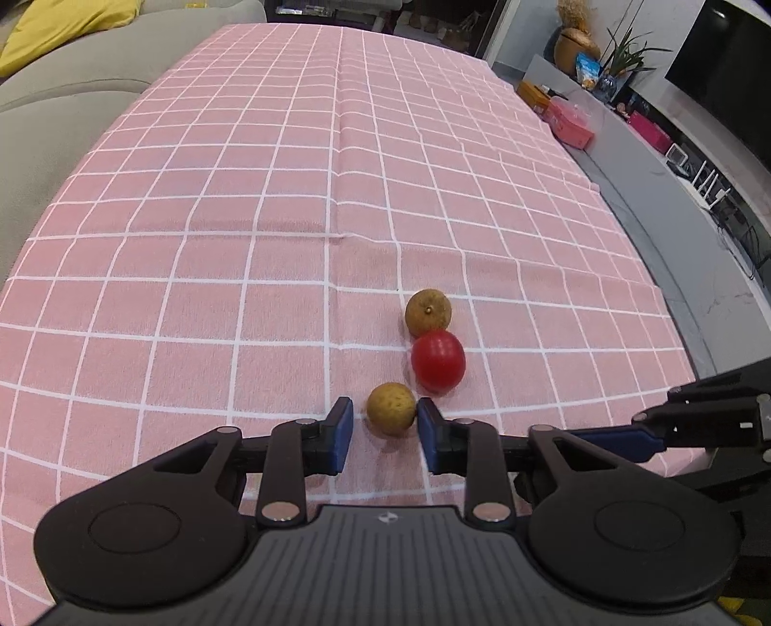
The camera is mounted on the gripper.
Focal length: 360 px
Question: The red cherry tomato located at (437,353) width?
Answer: 2.8 cm

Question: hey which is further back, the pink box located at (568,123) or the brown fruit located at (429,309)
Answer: the pink box

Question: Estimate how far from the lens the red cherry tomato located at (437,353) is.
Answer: 17.7 cm

